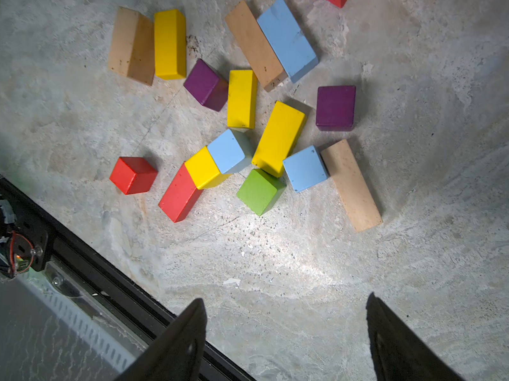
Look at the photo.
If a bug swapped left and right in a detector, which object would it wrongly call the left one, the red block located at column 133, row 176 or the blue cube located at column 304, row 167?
the blue cube
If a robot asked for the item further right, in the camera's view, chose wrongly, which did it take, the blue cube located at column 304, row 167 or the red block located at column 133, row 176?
the red block
